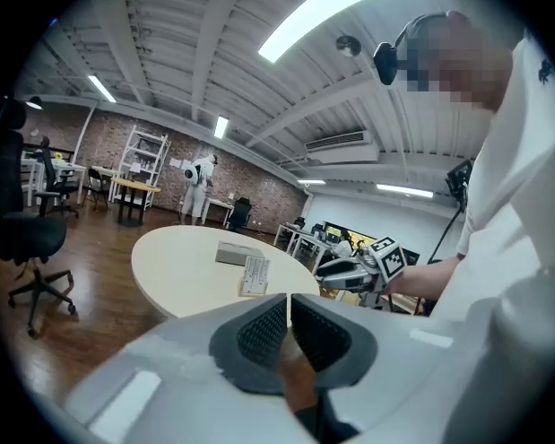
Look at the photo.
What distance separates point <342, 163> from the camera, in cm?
311.9 centimeters
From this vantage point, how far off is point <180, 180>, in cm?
345.3 centimeters
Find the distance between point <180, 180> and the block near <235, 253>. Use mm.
4129 millimeters
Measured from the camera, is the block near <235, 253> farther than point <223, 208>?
no
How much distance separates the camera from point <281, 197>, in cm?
533.2 centimeters
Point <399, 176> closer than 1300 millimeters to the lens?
no
